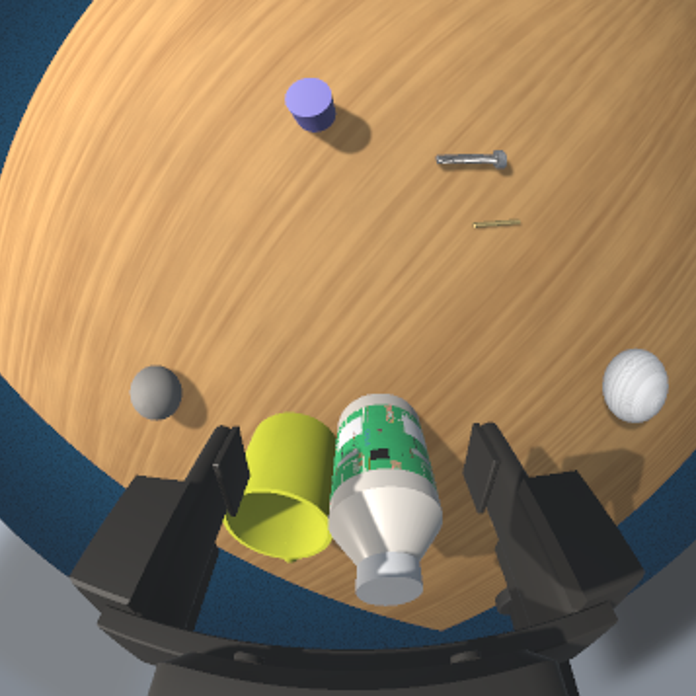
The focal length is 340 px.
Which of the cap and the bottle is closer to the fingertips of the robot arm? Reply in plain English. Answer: Nearer: the bottle
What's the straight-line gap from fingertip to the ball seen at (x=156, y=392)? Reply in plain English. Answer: It's 15.6 cm.
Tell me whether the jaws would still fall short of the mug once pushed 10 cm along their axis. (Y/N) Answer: N.
